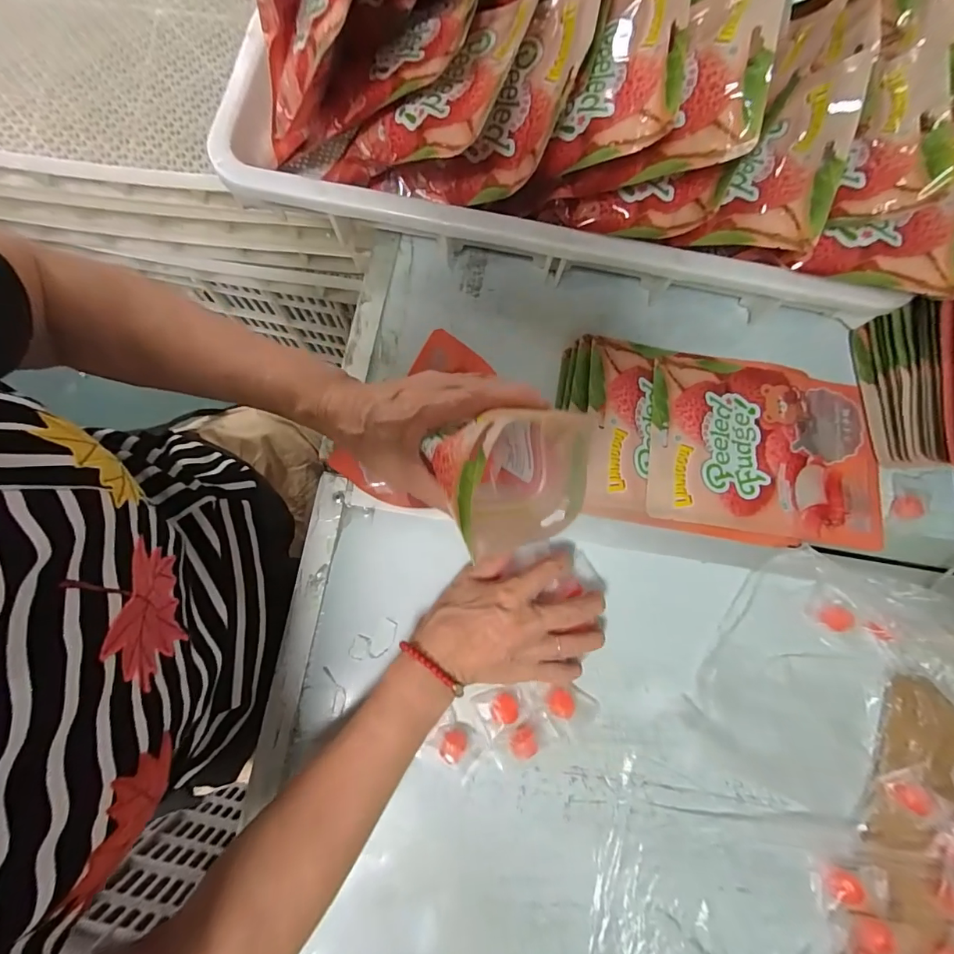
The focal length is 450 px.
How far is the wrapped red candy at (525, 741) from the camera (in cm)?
35.1
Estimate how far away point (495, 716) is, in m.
0.35
